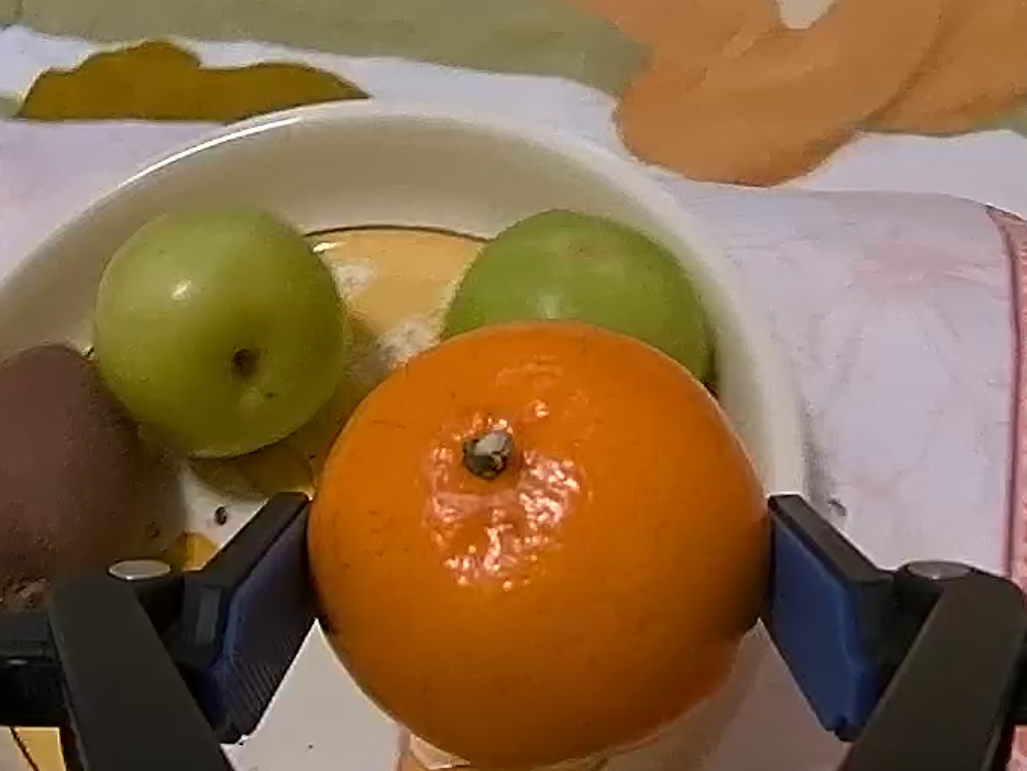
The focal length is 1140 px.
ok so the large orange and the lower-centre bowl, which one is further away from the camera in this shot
lower-centre bowl
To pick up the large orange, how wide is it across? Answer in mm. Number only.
50
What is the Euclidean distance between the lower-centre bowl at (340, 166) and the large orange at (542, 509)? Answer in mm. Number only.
173
